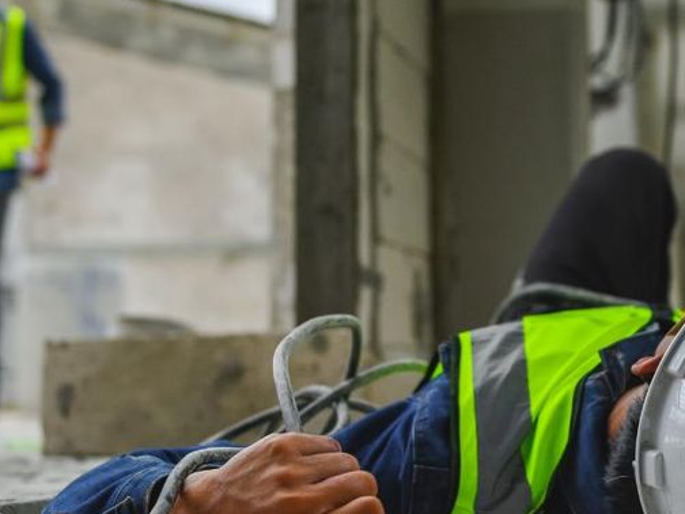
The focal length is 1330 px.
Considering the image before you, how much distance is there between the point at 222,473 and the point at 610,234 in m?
1.57

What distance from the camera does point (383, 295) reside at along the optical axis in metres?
3.92

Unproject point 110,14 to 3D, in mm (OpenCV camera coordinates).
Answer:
(-2284, -2411, 13533)

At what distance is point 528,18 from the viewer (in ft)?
15.2

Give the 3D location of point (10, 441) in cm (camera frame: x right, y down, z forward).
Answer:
(-114, 63, 474)

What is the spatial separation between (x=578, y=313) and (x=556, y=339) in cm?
11

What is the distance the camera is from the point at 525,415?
178 centimetres

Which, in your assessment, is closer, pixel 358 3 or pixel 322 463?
pixel 322 463

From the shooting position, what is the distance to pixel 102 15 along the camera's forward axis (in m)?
13.6

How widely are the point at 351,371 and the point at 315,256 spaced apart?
1.51 metres

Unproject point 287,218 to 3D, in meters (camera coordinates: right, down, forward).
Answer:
(-0.17, -0.12, 4.27)

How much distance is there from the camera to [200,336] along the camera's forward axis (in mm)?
3582

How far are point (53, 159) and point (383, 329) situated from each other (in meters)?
10.4

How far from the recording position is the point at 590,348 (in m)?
1.86

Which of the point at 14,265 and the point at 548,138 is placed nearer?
the point at 548,138

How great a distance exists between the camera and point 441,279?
15.1 ft

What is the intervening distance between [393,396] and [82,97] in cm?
1081

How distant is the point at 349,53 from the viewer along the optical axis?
146 inches

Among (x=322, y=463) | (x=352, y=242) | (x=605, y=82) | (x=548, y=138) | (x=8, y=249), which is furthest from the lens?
(x=8, y=249)

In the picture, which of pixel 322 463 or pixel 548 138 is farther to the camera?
pixel 548 138

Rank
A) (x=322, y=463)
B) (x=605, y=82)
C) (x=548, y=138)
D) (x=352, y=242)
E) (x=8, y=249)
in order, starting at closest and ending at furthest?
(x=322, y=463) → (x=352, y=242) → (x=548, y=138) → (x=605, y=82) → (x=8, y=249)

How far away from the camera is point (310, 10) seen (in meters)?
3.73

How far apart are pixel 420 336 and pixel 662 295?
1.54 m
